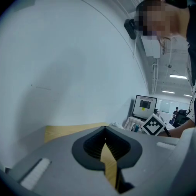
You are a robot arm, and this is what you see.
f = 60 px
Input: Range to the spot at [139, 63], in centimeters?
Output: The spot at [139, 63] sits about 128.9 centimeters away.
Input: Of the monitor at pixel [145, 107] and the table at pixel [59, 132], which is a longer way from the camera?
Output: The monitor is further away.
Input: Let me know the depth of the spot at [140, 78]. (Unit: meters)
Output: Roughly 1.476 meters from the viewpoint.
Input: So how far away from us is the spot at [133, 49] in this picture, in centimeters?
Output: That's 92.9 centimeters.
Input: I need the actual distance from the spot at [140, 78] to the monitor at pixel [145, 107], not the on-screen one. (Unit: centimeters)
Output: It's about 109.5 centimeters.
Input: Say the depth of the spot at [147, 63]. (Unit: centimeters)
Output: The camera is 188.4 centimeters from the spot at [147, 63].
